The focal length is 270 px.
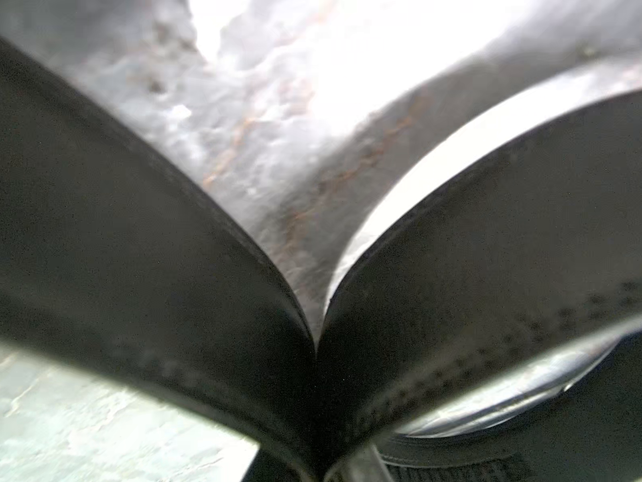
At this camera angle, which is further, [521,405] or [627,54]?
[521,405]

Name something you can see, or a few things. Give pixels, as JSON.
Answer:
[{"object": "looped belt", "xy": [100, 250]}]

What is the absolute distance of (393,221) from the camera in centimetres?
7.2

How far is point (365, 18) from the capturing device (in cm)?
4.7

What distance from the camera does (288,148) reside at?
5.7cm

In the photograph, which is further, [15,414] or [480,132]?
[15,414]

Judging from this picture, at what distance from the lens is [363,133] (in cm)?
5.8

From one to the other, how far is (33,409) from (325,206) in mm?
116

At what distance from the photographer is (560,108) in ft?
0.202

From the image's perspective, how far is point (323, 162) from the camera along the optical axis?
0.060 metres

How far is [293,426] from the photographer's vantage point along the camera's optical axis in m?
0.063

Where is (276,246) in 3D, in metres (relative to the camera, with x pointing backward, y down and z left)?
(-0.070, 0.001, 0.011)

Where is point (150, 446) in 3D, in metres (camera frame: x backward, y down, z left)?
(-0.112, 0.078, 0.070)

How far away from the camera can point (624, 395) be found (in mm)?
115

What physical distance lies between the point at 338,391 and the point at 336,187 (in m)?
0.046

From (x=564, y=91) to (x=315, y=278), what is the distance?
0.234 feet

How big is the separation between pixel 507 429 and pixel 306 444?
119 mm
